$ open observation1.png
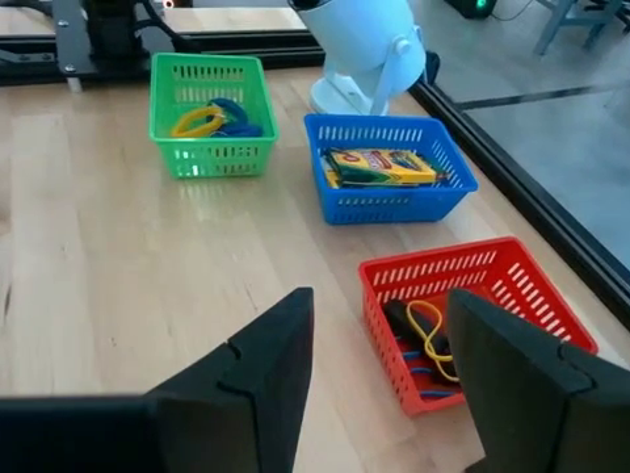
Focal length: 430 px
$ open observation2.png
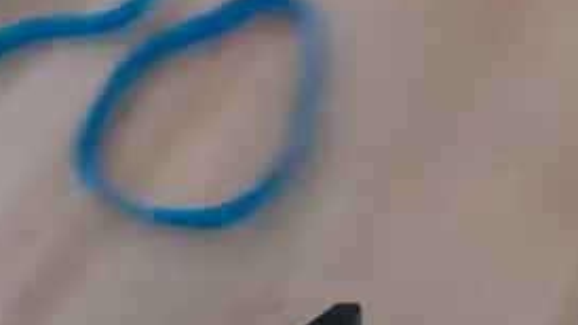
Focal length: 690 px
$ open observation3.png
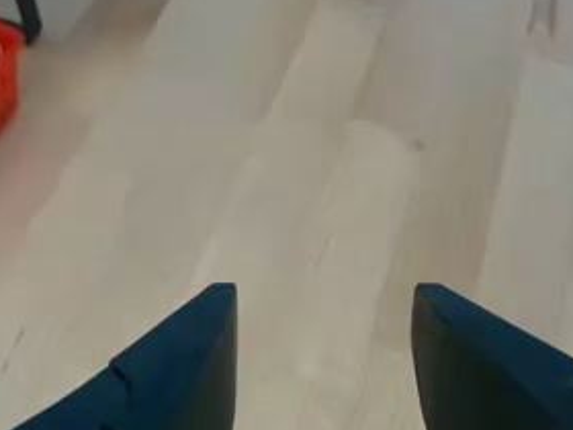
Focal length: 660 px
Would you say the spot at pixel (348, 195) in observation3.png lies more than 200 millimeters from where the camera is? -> Yes
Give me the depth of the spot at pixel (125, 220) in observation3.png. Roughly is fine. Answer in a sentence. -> The camera sees the spot at pixel (125, 220) in observation3.png at a depth of 357 millimeters.
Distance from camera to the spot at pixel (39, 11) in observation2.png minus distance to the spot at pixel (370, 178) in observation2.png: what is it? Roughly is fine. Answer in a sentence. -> Seen from the camera, the spot at pixel (39, 11) in observation2.png lies further off than the spot at pixel (370, 178) in observation2.png by about 37 millimeters.
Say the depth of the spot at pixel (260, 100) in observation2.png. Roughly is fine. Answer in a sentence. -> Seen from the camera, the spot at pixel (260, 100) in observation2.png lies at a depth of 171 millimeters.
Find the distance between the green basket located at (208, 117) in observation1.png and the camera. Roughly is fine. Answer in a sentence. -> The green basket located at (208, 117) in observation1.png sits 484 millimeters from the camera.
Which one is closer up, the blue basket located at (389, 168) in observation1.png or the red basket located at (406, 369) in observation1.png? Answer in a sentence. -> Of the blue basket located at (389, 168) in observation1.png and the red basket located at (406, 369) in observation1.png, the camera is closer to the red basket.
